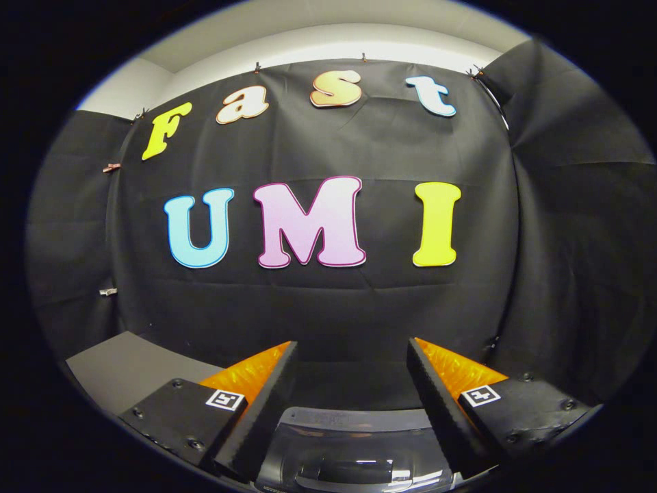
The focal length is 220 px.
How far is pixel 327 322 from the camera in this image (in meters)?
0.726

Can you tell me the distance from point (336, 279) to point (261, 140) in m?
0.636

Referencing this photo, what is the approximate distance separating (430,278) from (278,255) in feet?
1.699

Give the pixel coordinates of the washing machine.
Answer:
[348, 452]

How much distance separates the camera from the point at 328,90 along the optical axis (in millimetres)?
664

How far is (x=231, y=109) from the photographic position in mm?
697

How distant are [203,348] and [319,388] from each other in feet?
1.836

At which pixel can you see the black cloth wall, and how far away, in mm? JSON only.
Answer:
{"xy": [334, 308], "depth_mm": 720}

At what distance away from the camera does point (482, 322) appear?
0.670m

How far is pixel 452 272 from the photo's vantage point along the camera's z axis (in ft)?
2.218

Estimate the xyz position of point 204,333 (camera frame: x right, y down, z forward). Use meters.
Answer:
(-0.553, 0.421, 0.777)

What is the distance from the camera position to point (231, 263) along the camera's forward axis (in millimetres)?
740

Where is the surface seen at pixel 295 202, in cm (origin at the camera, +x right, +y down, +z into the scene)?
(-11.0, -16.5, 70.4)

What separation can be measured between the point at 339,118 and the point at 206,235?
2.259 ft

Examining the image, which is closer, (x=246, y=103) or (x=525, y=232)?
(x=525, y=232)

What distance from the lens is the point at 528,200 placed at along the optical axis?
0.565m

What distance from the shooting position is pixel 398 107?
0.649 metres

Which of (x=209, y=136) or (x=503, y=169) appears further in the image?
(x=209, y=136)
